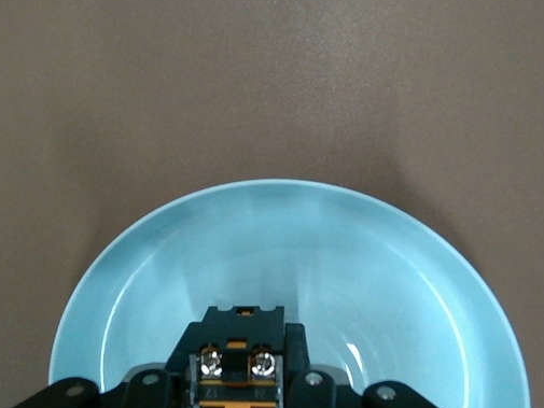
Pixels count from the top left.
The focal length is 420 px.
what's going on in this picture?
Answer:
a black gripper with metal screws is over a shiny, round, light blue dish on a plain brown surface.
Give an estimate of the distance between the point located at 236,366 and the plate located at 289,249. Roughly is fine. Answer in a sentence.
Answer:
I'd say 5 cm.
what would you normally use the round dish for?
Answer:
serving or holding food
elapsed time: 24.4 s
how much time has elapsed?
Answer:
24.4 s
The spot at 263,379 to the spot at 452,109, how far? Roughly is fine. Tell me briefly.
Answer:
Estimated: 12 cm.
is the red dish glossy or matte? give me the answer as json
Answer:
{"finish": "glossy", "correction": "the dish is light blue, not red"}
